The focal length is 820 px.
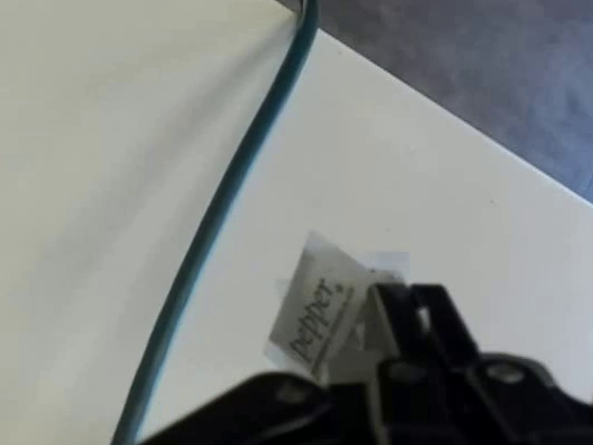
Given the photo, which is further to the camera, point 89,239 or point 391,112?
point 391,112

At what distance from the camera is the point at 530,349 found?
1.569 ft

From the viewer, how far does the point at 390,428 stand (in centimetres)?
10.6

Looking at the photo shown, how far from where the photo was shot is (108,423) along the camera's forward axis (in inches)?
13.70

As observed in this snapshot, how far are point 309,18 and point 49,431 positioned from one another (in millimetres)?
204

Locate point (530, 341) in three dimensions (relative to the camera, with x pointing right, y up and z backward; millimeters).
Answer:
(134, -69, -477)

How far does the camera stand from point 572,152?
182.9 cm

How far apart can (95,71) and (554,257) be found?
0.283 metres

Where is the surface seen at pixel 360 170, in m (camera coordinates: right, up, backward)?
(0.030, 0.024, -0.387)

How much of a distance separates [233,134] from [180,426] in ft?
0.805

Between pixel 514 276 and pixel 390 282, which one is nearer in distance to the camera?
pixel 390 282

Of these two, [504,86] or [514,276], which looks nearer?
[514,276]

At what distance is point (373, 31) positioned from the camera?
1487mm

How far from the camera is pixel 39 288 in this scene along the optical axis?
319 millimetres

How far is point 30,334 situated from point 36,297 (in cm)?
1.5

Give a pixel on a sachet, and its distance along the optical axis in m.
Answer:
(317, 307), 0.174 m

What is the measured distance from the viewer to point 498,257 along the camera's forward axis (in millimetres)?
447

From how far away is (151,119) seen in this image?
328 millimetres
